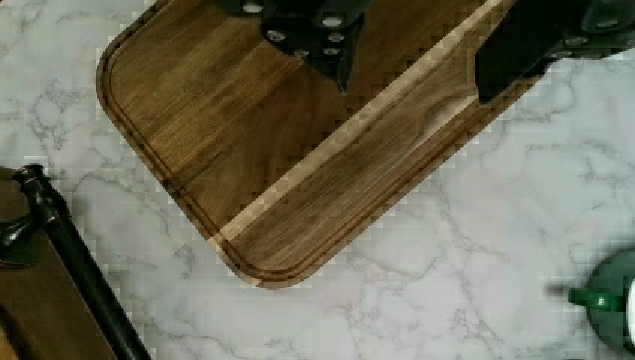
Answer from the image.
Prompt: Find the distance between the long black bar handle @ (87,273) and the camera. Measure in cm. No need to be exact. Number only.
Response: 38

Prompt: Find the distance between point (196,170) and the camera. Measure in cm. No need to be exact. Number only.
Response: 45

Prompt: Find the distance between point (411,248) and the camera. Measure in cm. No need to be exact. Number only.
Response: 44

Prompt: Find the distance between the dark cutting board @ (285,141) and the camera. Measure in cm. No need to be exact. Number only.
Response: 44

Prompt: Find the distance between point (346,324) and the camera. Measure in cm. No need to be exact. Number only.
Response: 44

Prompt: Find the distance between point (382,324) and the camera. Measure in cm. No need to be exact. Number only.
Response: 43

